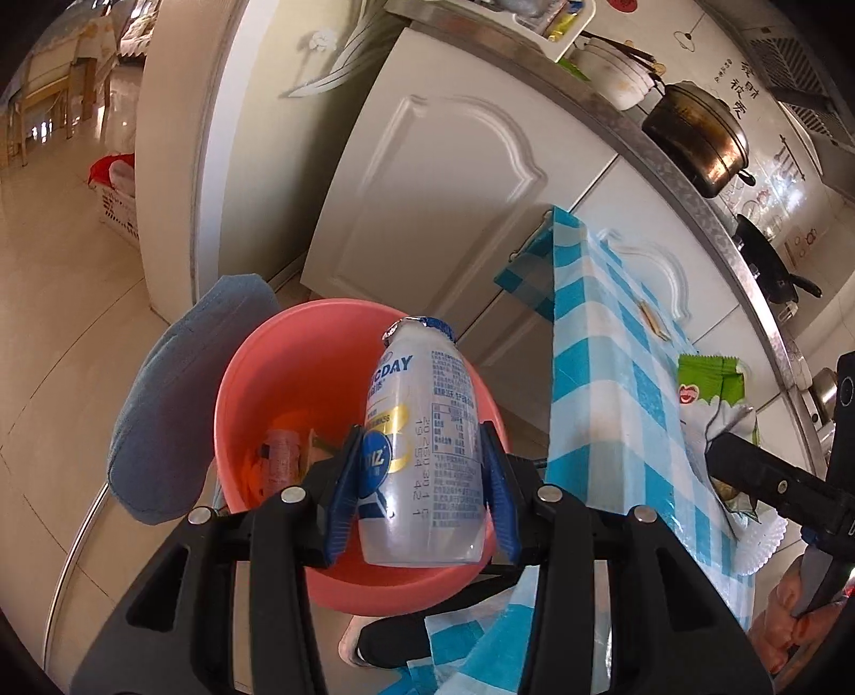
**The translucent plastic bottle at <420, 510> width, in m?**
roughly 0.04 m

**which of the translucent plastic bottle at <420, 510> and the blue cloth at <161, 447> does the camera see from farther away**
the blue cloth

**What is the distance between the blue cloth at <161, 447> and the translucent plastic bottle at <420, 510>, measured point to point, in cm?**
roughly 21 cm

